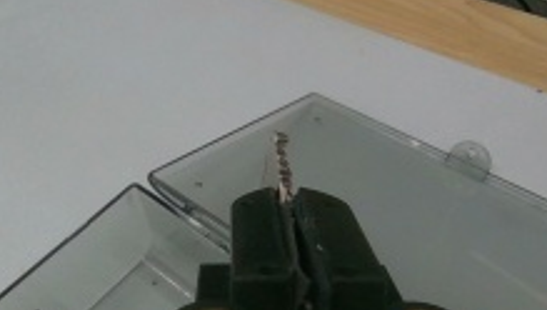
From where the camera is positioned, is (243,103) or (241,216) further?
(243,103)

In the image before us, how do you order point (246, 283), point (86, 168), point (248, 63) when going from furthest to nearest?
1. point (248, 63)
2. point (86, 168)
3. point (246, 283)

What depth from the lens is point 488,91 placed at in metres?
0.31

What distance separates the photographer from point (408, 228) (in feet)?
0.82

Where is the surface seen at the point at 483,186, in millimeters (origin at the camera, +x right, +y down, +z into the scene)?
(98, 15, 263)

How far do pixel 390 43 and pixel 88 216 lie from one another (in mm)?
206

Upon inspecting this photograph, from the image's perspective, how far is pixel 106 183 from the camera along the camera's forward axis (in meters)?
0.28

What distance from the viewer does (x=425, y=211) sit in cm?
25.5

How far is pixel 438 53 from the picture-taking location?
0.33 metres

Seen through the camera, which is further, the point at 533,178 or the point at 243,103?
the point at 243,103

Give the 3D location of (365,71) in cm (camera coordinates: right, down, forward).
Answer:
(5.3, -4.8, 32.8)

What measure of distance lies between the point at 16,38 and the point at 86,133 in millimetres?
124

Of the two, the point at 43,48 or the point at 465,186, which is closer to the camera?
the point at 465,186

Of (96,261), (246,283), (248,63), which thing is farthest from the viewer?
(248,63)

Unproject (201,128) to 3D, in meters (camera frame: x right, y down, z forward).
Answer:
(-0.041, -0.014, 0.303)

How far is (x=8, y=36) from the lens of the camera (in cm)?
38.0

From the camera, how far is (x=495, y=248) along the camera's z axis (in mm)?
240

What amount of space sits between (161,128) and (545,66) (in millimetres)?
239

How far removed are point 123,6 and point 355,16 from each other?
16.6 cm

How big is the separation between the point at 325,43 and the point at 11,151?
199 millimetres

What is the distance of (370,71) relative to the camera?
327mm

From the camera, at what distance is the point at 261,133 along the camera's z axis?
29.7cm

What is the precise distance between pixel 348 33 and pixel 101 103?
0.523 feet
